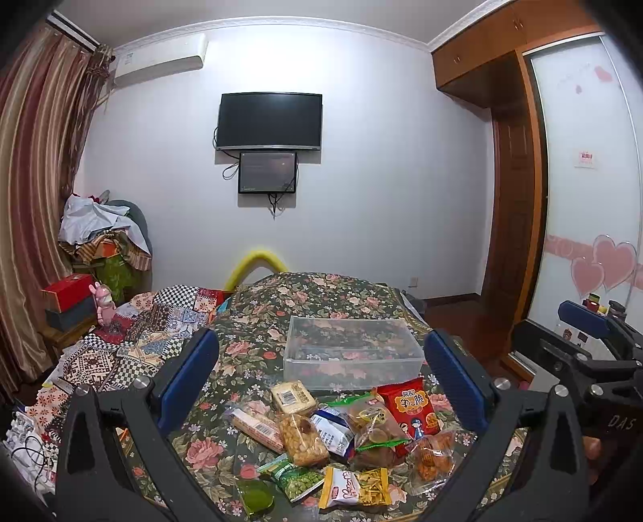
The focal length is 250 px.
Q: Please compute the straight-line distance between point (371,347) and point (252,259).
A: 0.891 m B: 1.314 m
A: B
Q: Of the two, point (371,347) and point (381,372), which one is farther back?
A: point (371,347) B: point (381,372)
A: A
Q: How much depth separates point (338,332) from point (306,274)?
A: 0.480 m B: 0.326 m
A: A
Q: Determine whether point (417,253) is positioned at a distance of less than 3.8 m from the camera.
A: Yes B: No
A: A
Q: Say whether point (252,259) sits closer to the lens than point (436,275) does.
A: Yes B: No
A: A
